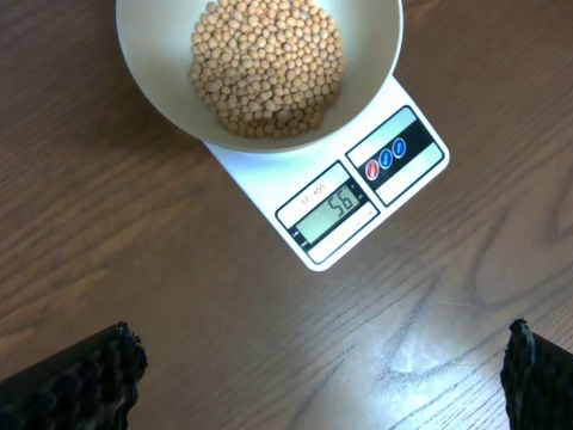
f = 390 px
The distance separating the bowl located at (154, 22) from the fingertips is 24.7 cm.
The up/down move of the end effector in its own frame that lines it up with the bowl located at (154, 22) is 7.5 cm up.
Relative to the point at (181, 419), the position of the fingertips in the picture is higher.
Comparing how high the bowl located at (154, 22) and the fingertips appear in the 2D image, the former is higher.
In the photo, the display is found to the right of the gripper.
